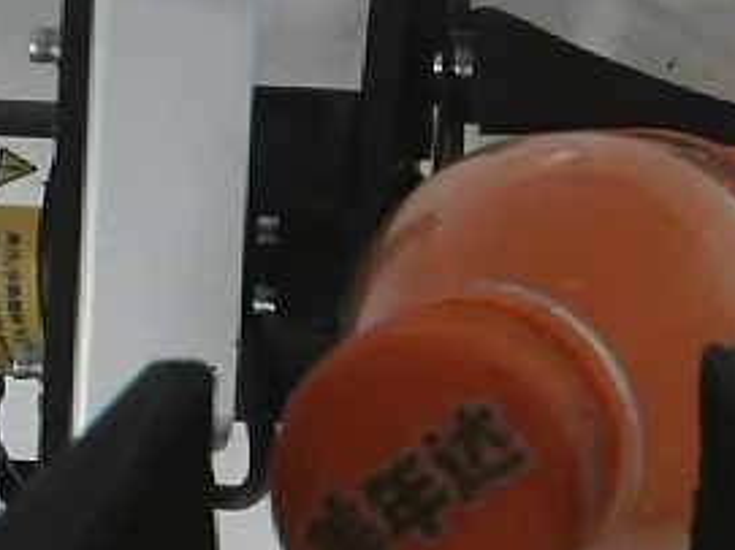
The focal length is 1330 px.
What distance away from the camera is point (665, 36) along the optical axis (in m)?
0.331

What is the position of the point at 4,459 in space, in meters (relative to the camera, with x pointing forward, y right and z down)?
(0.317, -0.083, 0.042)

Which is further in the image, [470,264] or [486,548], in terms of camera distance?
[470,264]

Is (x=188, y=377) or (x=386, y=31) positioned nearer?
(x=188, y=377)

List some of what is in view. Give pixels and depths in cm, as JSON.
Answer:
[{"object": "cap", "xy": [432, 489], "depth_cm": 10.8}]

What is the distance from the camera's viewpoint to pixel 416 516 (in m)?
0.109

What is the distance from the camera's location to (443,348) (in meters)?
0.108

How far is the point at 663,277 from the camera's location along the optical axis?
0.138 m

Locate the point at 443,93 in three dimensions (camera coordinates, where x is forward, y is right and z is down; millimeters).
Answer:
(245, 14, -34)

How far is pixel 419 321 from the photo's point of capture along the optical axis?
0.111 metres

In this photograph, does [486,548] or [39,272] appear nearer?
[486,548]

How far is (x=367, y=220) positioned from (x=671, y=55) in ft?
0.449

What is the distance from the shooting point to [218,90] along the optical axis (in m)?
0.177

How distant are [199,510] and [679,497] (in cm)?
4.6

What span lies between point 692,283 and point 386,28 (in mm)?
117

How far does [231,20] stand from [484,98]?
74 millimetres

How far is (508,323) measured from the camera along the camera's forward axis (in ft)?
0.366

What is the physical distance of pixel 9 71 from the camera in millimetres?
396
